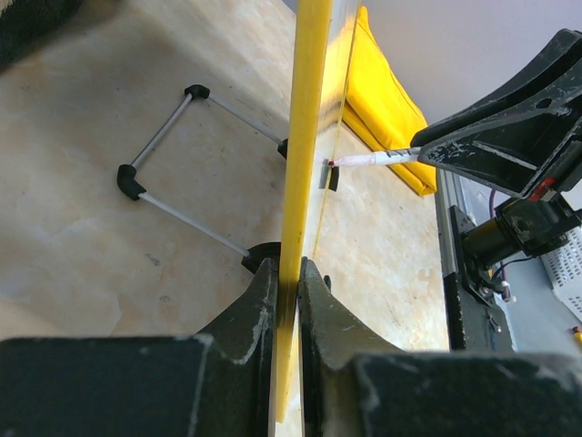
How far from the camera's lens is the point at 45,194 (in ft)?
0.701

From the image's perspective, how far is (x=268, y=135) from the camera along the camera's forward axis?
0.405 meters

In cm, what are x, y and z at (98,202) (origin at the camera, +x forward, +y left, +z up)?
(23.3, 11.5, 1.0)

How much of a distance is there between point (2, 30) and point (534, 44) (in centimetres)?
79.0

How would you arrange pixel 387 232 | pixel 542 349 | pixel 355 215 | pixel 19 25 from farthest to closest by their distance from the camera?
pixel 542 349
pixel 387 232
pixel 355 215
pixel 19 25

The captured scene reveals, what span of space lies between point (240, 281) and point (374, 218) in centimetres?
24.1

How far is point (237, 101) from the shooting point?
40.2 centimetres

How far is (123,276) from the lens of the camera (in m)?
0.220

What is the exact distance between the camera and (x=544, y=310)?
0.738 m

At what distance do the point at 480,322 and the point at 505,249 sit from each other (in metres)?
0.130

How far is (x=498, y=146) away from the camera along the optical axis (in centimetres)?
26.7

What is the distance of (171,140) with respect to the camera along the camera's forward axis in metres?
0.304

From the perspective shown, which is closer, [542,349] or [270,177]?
[270,177]

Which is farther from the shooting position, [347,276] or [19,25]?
[347,276]

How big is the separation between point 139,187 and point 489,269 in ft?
1.855

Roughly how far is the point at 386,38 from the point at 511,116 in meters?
0.570

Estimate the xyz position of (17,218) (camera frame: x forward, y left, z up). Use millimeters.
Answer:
(197, 139, 0)

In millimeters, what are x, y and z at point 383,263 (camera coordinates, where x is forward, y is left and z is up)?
(426, -100, -49)

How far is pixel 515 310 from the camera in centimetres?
62.7

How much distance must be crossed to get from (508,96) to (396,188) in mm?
309

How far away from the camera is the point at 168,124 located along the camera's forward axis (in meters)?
0.309

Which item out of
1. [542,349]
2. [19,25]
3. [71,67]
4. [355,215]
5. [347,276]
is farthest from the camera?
[542,349]

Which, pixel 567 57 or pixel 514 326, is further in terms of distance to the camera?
pixel 514 326
